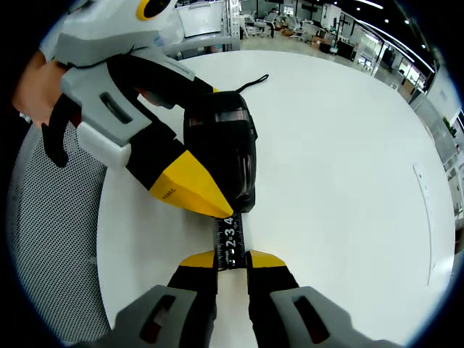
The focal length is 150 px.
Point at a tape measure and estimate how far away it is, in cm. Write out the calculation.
Pixel: (229, 228)
Endpoints: (215, 242), (243, 240)
Apparent size = sqrt((243 - 215)^2 + (242 - 240)^2) = 28 px
Actual size: about 2.1 cm
Depth = focal length * actual size / apparent size = 150 * 2.1 / 28 = 11.2 cm
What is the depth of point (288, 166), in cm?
16.1
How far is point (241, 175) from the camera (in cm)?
9.2
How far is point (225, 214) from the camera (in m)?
0.092
